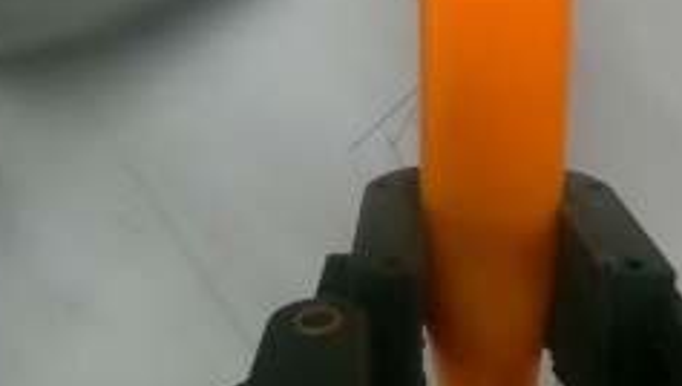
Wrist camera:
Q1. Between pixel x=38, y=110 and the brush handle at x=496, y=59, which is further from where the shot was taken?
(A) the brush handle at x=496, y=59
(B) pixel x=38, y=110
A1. B

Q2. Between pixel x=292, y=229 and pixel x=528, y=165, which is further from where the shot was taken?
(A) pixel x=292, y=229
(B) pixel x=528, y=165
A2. A

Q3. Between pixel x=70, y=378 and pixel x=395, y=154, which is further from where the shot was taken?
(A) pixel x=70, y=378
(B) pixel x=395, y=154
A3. A

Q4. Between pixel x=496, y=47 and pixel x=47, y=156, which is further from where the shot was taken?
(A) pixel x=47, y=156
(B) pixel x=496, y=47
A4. A

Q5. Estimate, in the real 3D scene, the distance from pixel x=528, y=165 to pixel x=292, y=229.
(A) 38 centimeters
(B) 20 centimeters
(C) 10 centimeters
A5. C

